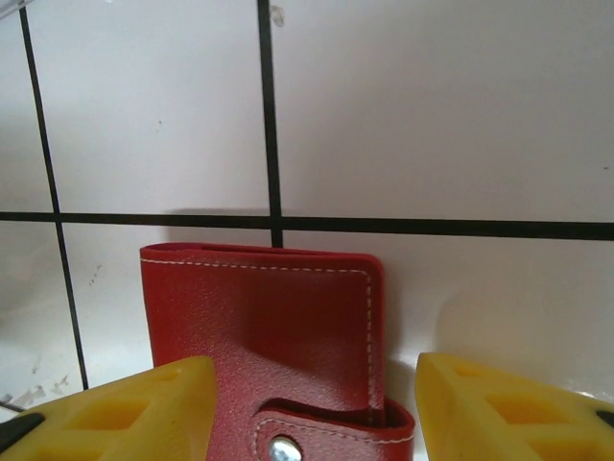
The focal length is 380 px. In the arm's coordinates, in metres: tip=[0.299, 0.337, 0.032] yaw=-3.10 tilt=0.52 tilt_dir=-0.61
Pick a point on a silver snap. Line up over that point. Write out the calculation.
Silver snap: pixel (286, 446)
Spot straight below the gripper: (321, 366)
Gap right in the image ~ -0.010 m
Gap up in the image ~ -0.024 m
Image right, in the arm's axes = (cos(yaw), sin(yaw)) = (cos(-3.10), sin(-3.10)) = (-0.999, -0.042)
Image up, in the arm's axes = (-sin(yaw), cos(yaw)) = (0.042, -0.999)
Move = gap right * image right + gap up * image up = -0.010 * (-0.999, -0.042) + (-0.024) * (0.042, -0.999) = (0.009, 0.024) m
Goal = tip + move = (0.299, 0.337) + (0.009, 0.024) = (0.308, 0.361) m
Length of the move = sqrt(0.009**2 + 0.024**2) = 0.026 m
Lined up before moving (within 0.02 m)? 0.026 >= 0.02, so no
